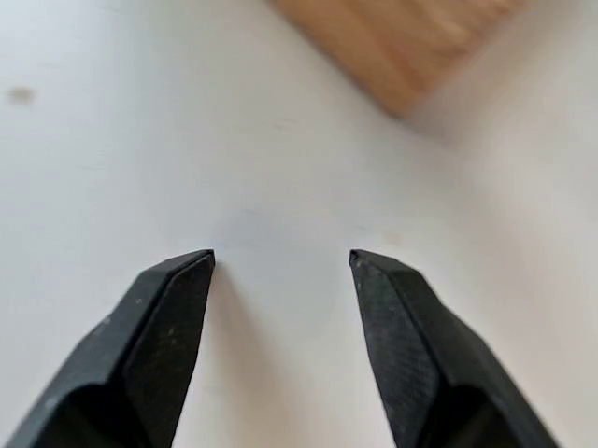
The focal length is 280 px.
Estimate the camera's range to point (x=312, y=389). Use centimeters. 9.6 cm
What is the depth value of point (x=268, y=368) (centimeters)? 9.7 cm
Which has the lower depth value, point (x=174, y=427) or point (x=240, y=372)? point (x=174, y=427)
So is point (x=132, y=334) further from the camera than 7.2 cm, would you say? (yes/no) no
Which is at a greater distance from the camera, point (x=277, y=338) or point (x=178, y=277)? point (x=277, y=338)
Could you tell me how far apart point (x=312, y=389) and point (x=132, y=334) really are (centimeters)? 6.4 cm
